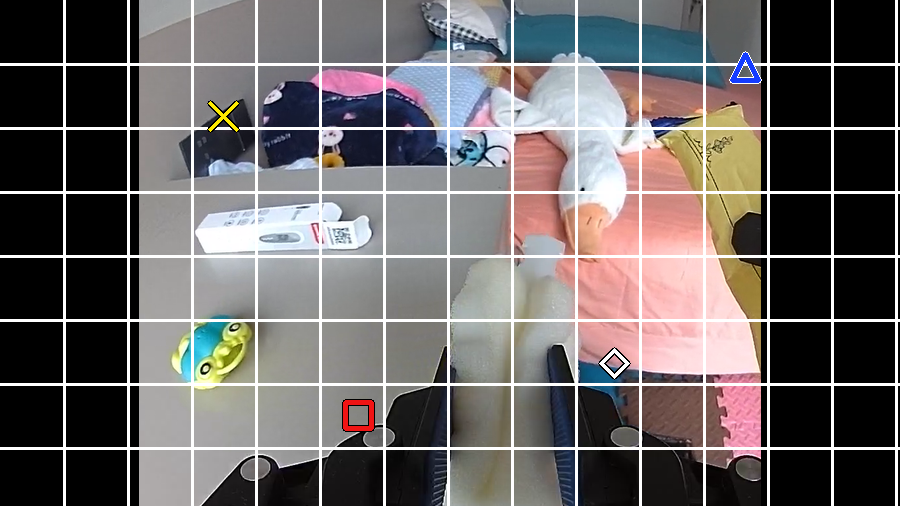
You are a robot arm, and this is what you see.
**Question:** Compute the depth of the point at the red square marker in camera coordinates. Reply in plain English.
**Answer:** 20.8 centimeters or so.

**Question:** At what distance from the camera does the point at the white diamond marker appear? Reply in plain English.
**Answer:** About 93.6 centimeters.

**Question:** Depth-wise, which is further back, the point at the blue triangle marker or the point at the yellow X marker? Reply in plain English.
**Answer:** the point at the blue triangle marker

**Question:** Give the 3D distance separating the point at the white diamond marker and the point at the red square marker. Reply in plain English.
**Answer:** ~88.3 centimeters

